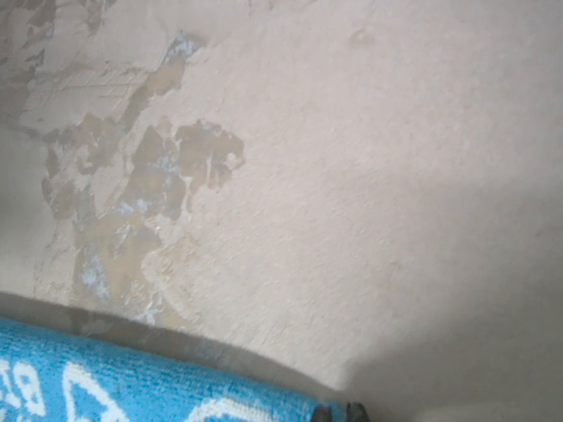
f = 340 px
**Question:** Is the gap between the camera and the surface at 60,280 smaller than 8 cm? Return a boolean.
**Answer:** False

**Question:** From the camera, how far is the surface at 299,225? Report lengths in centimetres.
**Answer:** Around 11.6 cm.

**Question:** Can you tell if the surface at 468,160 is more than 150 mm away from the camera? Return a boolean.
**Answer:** False

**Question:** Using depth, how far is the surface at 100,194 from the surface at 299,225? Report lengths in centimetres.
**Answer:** Around 10.7 cm.

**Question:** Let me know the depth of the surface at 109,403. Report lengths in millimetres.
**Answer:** Around 136 mm.

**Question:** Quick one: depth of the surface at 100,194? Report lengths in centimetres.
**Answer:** Around 17.5 cm.

